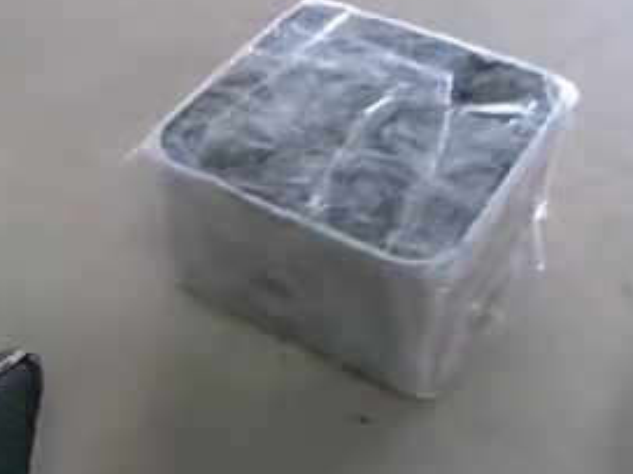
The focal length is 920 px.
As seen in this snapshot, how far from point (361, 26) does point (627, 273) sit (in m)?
0.054

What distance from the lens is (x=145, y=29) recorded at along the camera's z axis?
17.5 centimetres

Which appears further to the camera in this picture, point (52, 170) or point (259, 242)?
point (52, 170)

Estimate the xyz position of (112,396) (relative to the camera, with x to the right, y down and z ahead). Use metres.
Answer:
(-0.026, 0.021, 0.117)

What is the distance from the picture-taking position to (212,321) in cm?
12.7

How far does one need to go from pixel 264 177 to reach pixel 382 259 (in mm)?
19

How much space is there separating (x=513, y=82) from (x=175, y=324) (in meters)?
0.057

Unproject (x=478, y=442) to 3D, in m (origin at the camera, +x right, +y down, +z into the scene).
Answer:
(0.020, 0.026, 0.115)

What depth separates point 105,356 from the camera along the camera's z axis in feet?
0.398

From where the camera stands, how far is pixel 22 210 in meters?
0.142

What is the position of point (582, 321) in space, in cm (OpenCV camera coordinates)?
(3.8, 1.2, 13.1)

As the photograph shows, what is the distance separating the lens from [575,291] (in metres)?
0.135

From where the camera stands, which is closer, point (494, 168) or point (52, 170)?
point (494, 168)

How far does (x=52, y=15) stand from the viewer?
175mm

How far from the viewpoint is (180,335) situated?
4.93 inches

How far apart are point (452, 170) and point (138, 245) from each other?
0.049 metres

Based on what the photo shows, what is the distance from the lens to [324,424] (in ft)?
0.381

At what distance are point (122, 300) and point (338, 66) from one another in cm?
4.5

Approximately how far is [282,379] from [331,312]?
0.012 metres

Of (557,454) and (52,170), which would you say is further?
(52,170)

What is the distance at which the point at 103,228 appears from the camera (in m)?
0.139
